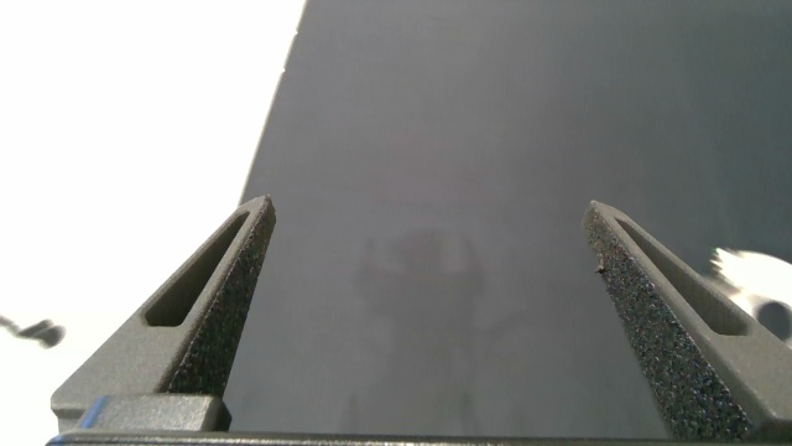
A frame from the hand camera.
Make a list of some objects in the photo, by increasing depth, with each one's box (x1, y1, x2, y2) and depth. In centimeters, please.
1. small dark object: [50, 197, 792, 446], 7.1 cm
2. white object: [712, 248, 792, 318], 40.5 cm

